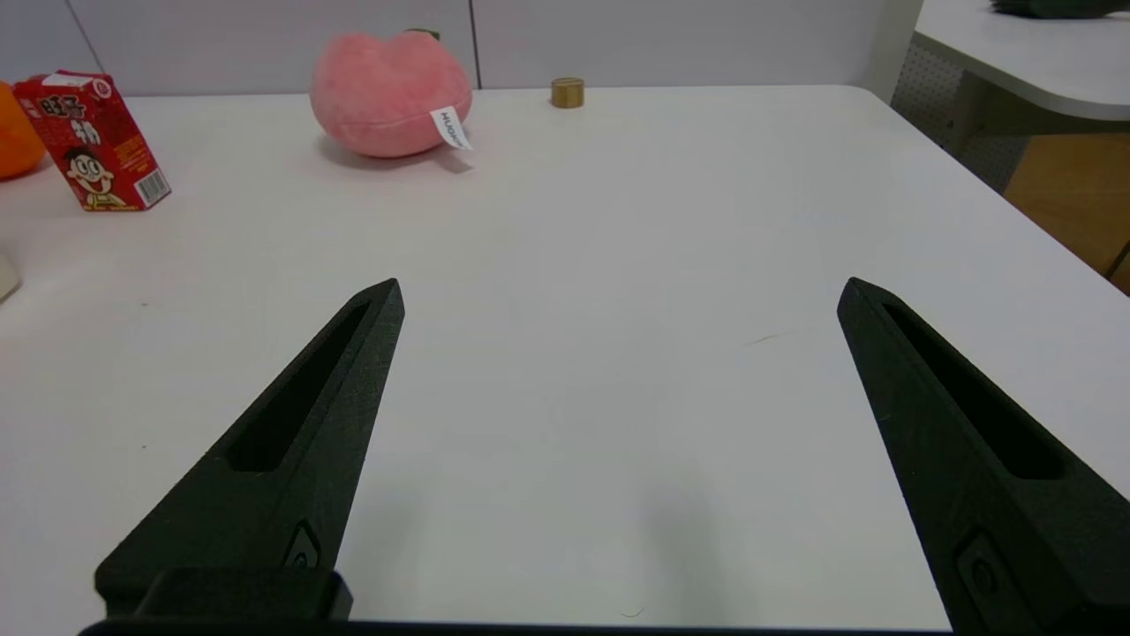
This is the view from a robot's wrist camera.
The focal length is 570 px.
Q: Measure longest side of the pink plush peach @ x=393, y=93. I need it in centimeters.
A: 12.0 cm.
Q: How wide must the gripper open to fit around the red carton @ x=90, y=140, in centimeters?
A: 5.9 cm.
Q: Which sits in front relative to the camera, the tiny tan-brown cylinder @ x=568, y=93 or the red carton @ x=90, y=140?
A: The red carton.
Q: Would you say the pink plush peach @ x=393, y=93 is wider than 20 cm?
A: Nope.
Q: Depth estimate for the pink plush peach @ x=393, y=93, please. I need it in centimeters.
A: 40.8 cm.
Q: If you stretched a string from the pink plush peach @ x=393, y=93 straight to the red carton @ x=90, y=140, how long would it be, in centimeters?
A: 19.7 cm.
